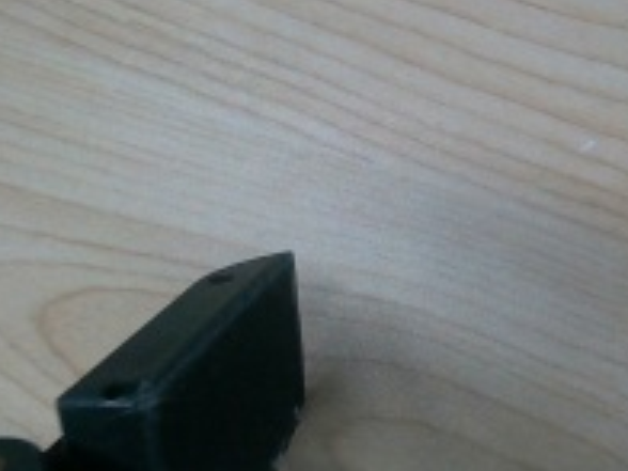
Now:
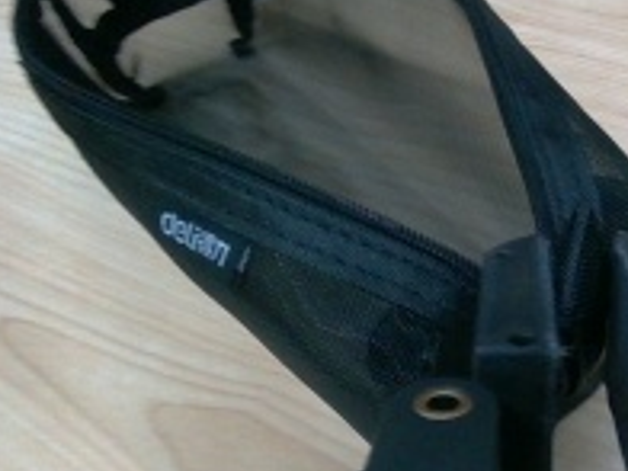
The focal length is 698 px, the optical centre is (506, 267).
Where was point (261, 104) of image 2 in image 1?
out of view
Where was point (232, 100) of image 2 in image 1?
out of view
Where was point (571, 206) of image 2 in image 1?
out of view
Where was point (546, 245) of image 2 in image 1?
moved
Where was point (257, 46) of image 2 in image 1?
out of view
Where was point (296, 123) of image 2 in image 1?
out of view
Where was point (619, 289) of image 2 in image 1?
on the gripper
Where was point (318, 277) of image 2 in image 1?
out of view
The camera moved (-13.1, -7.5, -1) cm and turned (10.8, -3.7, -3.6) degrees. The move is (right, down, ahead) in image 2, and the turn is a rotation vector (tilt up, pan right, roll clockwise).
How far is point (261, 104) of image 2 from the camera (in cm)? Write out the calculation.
Match in image 1: out of view, so can't triangulate
Depth by eye ≈ 24.6 cm
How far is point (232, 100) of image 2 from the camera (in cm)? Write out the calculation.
Match in image 1: out of view, so can't triangulate
Depth by eye ≈ 24.8 cm
